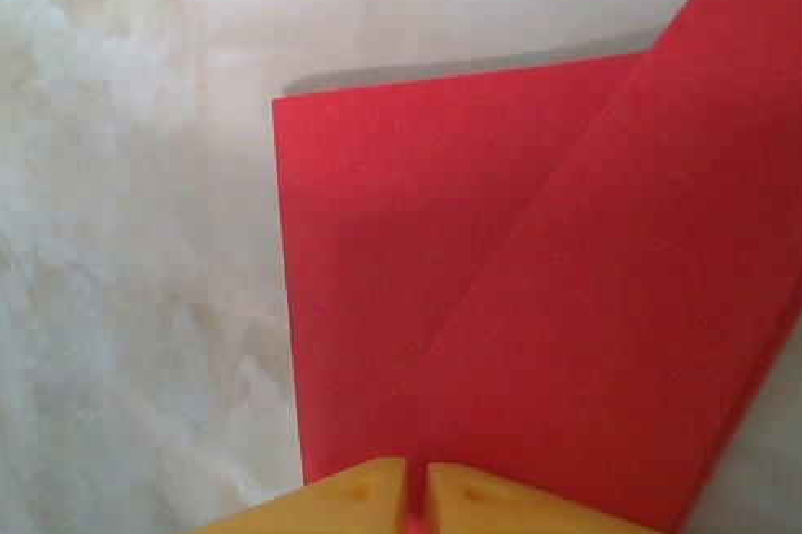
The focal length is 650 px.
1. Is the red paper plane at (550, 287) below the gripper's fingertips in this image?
no
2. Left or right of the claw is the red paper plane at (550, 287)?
right
